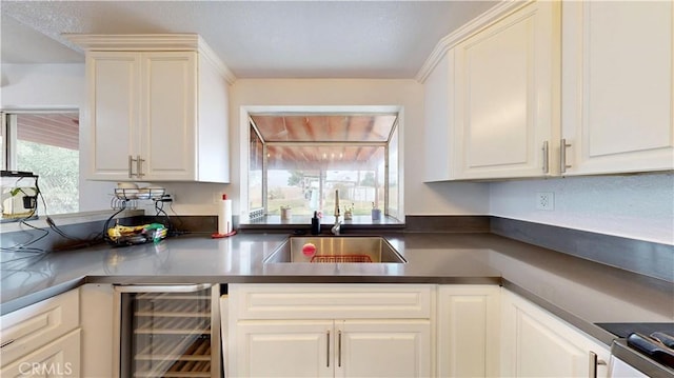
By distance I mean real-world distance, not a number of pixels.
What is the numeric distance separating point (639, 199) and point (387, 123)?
1571 millimetres

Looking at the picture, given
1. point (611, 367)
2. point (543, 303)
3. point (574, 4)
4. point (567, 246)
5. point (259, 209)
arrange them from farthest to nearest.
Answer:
1. point (259, 209)
2. point (567, 246)
3. point (574, 4)
4. point (543, 303)
5. point (611, 367)

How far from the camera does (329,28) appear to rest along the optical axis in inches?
50.8

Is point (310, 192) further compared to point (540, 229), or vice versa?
point (310, 192)

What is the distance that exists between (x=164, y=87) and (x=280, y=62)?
731 mm

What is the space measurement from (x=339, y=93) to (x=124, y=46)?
4.49 feet

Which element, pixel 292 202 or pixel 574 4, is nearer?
pixel 574 4

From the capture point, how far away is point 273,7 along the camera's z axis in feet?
3.79

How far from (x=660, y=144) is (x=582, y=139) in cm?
22

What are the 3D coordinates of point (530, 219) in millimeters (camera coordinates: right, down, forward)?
(1215, 192, 1480)

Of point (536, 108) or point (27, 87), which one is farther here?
point (27, 87)

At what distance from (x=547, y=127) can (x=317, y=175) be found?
1706mm

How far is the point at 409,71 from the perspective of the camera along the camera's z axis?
173 centimetres

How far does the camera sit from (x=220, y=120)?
5.65 feet

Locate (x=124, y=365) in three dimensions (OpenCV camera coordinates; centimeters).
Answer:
(-90, 75, 100)

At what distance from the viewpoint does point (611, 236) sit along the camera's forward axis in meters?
1.03

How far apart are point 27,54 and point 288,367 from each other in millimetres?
2659

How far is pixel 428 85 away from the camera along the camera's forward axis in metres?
1.73

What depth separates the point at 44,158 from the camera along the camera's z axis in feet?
6.12

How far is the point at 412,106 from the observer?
1.85m

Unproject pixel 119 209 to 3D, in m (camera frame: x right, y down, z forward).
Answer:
(-1.63, 0.15, 1.76)

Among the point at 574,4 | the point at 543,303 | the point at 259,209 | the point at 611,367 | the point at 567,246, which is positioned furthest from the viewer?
the point at 259,209

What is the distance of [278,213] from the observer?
232cm
